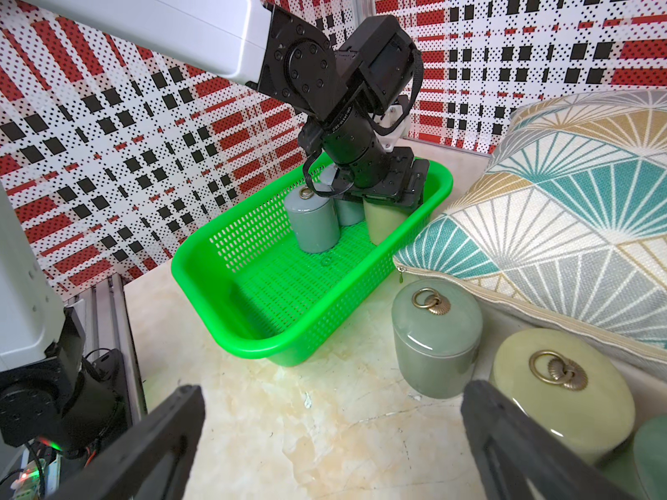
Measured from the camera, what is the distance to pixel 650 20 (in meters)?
0.38

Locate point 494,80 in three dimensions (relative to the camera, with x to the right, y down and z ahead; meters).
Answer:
(0.322, -0.316, 0.560)

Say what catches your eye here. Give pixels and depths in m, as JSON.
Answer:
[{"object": "pillow", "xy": [577, 194], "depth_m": 0.239}, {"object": "cream tea canister", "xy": [383, 222], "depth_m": 0.423}, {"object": "basket", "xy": [256, 346], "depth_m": 0.258}]

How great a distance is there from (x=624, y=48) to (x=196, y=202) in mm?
768

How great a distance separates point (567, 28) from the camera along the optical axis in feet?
1.46

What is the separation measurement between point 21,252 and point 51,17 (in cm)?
36.6

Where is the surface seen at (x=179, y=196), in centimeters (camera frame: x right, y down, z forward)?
(-31.8, -10.4, 56.7)

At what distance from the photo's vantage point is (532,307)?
0.816ft

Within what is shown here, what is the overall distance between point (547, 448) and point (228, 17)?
26.9 cm

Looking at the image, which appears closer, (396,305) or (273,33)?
(273,33)

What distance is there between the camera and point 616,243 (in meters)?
0.21

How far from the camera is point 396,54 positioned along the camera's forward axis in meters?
0.28

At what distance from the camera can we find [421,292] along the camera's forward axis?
27.2 centimetres

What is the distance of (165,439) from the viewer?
0.08 metres

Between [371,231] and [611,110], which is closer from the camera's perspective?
[611,110]

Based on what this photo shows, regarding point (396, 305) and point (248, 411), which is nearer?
point (396, 305)

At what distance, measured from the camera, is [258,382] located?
340 mm
